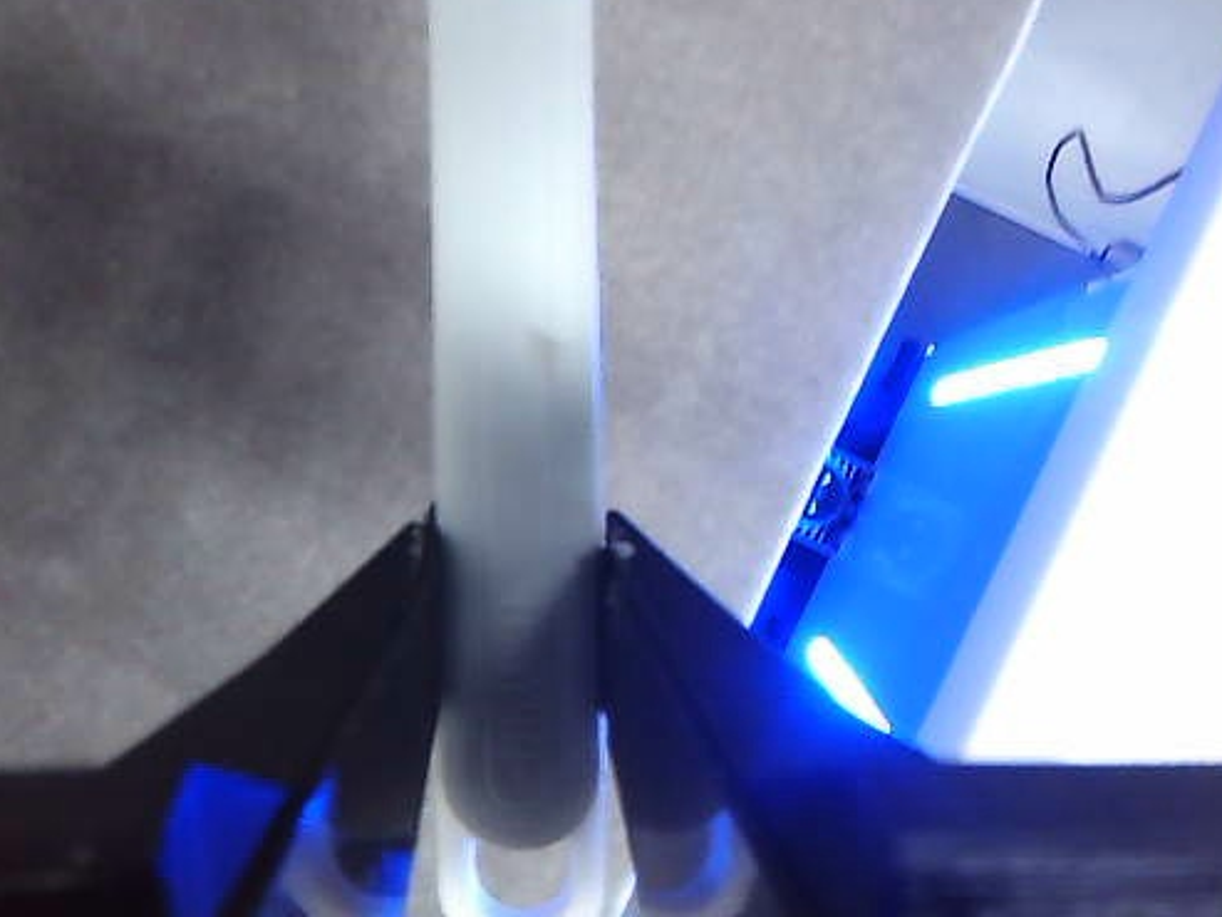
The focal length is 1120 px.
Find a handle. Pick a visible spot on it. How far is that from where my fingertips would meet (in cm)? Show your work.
Where the fingertips would meet: at (519, 551), depth ~ 13.3 cm
Handle: at (506, 224), depth ~ 11.4 cm
Ahead = object depth - fingertip depth = 11.4 - 13.3 = -1.9 cm
Right of the fingertips ~ -0.1 cm
Down from the fingertips ~ -3.7 cm
Total distance = sqrt(ahead**2 + right**2 + down**2) = sqrt((-1.9)**2 + (-0.1)**2 + (-3.7)**2) = 4.2 cm
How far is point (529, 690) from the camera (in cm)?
11.4
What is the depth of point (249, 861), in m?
0.066
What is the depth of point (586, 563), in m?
0.116
